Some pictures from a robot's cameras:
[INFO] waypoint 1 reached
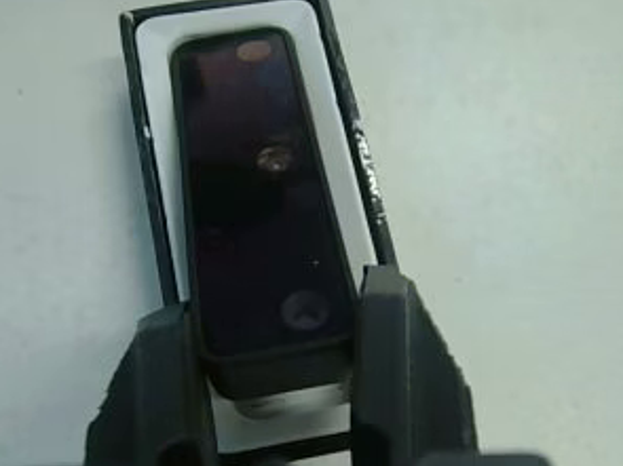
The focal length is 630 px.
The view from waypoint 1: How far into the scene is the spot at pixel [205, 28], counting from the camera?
150 mm

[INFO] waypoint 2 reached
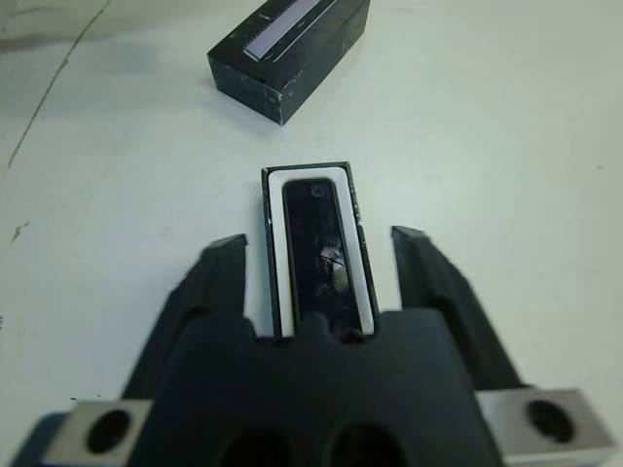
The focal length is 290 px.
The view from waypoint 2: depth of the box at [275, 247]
141 mm

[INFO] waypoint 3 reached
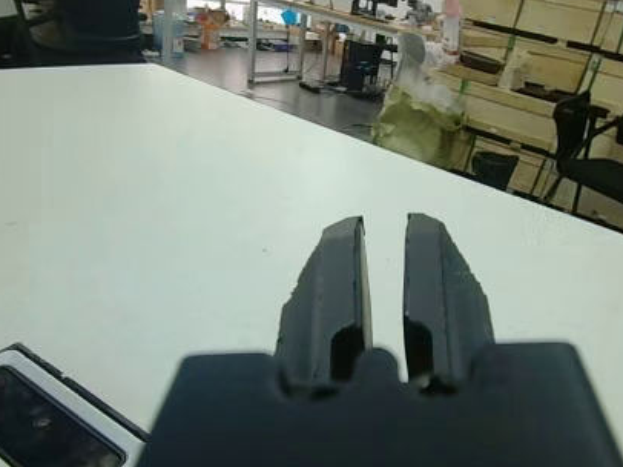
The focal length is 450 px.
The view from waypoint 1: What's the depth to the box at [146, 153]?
139 mm

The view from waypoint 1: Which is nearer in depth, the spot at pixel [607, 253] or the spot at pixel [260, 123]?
The spot at pixel [260, 123]

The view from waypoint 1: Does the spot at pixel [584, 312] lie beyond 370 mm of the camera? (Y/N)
N

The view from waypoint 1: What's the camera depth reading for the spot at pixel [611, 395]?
145 mm

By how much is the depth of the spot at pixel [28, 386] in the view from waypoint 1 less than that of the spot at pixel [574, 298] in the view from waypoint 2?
30 mm

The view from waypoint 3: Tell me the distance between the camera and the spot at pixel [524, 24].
2806 mm

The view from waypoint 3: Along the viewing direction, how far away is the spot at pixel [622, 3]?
2315 mm

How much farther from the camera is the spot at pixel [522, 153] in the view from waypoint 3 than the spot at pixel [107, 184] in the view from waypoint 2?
2424 mm

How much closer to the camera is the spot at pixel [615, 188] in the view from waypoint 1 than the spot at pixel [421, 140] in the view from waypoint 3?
2397 mm

